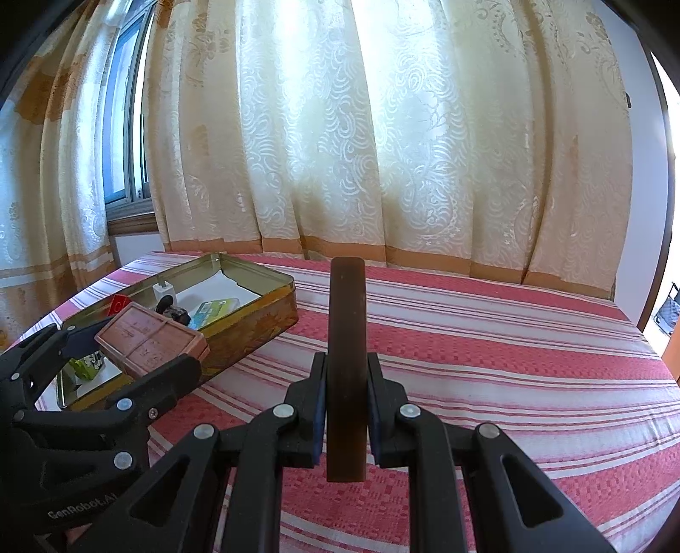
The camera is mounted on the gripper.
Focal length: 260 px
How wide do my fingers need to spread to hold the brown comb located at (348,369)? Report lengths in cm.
1.6

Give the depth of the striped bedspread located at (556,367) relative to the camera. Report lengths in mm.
209

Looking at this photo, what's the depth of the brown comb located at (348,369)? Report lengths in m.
0.100

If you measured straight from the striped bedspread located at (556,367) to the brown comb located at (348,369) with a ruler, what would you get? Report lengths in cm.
26.3

